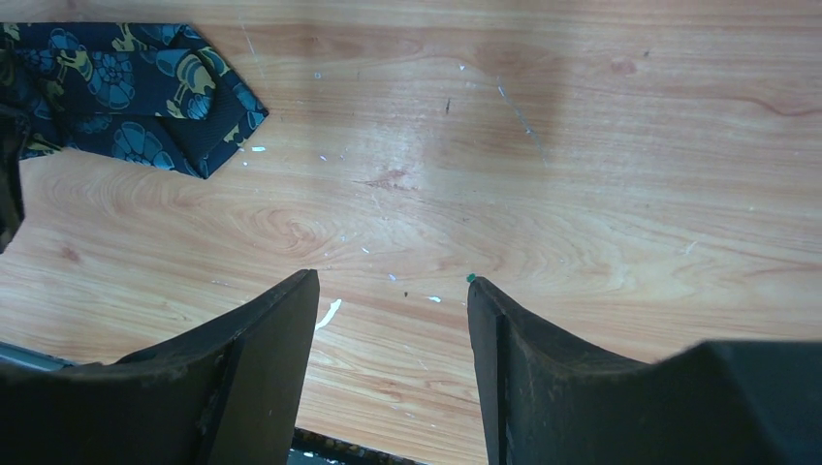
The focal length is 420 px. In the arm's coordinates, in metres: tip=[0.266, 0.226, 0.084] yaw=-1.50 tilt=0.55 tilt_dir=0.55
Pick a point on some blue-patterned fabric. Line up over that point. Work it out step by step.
Blue-patterned fabric: pixel (127, 89)
Where the gripper would land: (433, 214)
Gap right in the picture ≈ -0.161 m
Gap up in the picture ≈ 0.062 m
Picture right, in the arm's axes = (cos(yaw), sin(yaw)) = (cos(-1.50), sin(-1.50)) = (0.071, -0.997)
Picture up, in the arm's axes = (-sin(yaw), cos(yaw)) = (0.997, 0.071)
Move = gap right × picture right + gap up × picture up = -0.161 × (0.071, -0.997) + 0.062 × (0.997, 0.071) = (0.050, 0.165) m
Target = tip + move = (0.266, 0.226) + (0.050, 0.165) = (0.316, 0.391) m
Length of the move = √(0.050² + 0.165²) = 0.172 m
Lined up to begin with (within 0.02 m)? 0.172 ≥ 0.02, so no
